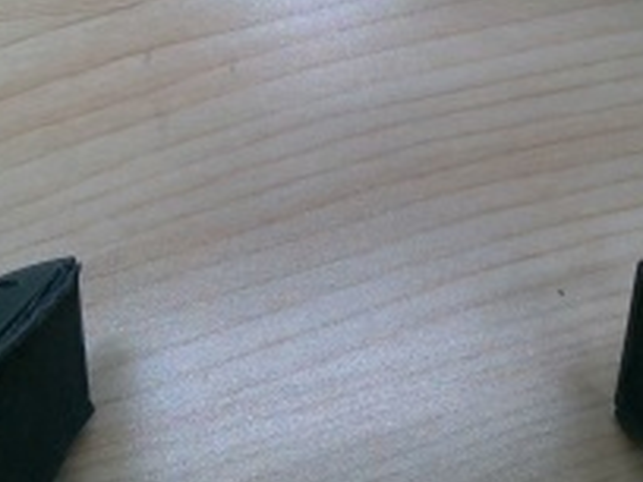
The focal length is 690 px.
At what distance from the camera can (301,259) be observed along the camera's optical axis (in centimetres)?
11.3

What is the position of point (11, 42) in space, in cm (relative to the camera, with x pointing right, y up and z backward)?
(-6.2, 4.0, -13.5)

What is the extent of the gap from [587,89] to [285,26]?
0.060 meters

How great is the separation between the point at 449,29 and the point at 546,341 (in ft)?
0.222

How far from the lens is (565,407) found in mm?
102

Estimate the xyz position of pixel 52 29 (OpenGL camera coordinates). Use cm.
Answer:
(-5.4, 4.3, -13.7)

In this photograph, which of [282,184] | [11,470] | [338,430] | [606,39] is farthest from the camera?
[606,39]

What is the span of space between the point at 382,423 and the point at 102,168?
0.066m

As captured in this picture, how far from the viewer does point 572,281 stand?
0.371ft

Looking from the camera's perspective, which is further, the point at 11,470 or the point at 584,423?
the point at 584,423

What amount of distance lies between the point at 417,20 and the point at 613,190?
0.052m

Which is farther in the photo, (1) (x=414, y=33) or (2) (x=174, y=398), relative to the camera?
(1) (x=414, y=33)

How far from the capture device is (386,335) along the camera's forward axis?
0.351ft

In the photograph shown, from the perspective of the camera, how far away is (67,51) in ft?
0.439

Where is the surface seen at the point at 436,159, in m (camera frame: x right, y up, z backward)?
(0.020, 0.015, -0.124)

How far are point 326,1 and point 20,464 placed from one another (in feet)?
0.355

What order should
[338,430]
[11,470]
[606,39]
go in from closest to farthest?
[11,470] < [338,430] < [606,39]

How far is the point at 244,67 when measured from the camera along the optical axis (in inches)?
5.26

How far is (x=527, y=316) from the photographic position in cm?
11.0

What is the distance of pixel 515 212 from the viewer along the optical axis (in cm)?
11.9

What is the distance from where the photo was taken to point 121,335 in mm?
105

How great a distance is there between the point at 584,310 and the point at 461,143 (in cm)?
3.7

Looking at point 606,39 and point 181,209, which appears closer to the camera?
point 181,209
